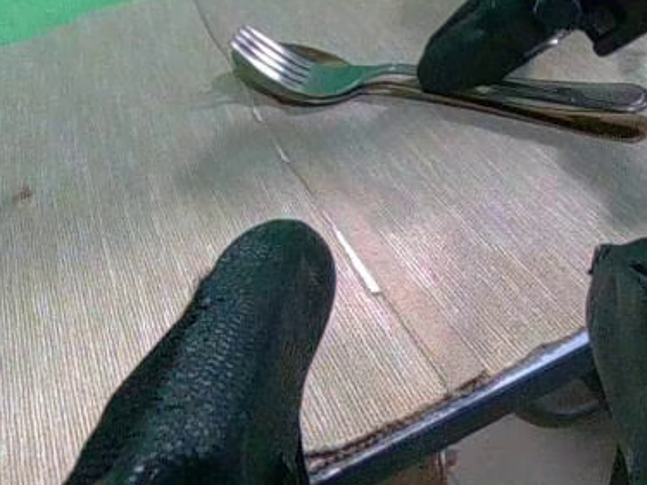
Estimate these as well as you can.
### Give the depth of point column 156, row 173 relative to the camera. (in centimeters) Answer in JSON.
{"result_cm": 30.2}

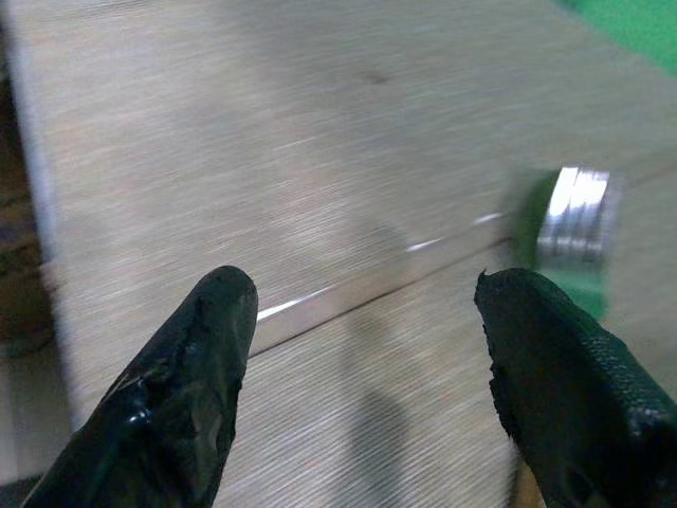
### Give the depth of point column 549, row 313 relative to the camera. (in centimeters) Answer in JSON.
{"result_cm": 7.5}

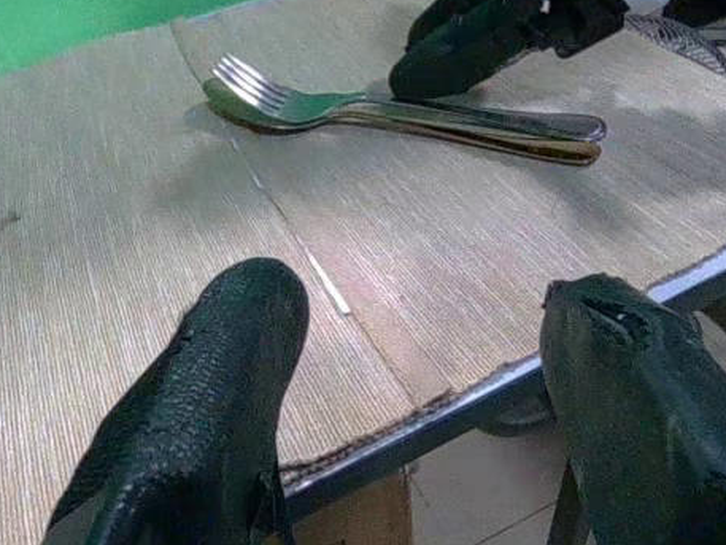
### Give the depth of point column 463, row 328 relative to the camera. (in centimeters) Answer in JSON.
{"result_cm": 21.9}

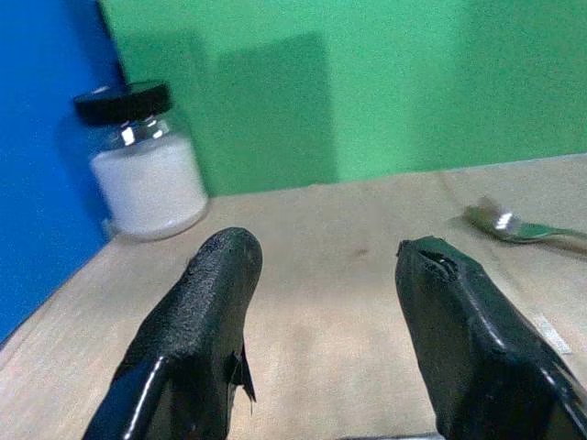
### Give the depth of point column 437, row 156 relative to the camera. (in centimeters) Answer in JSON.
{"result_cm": 45.5}

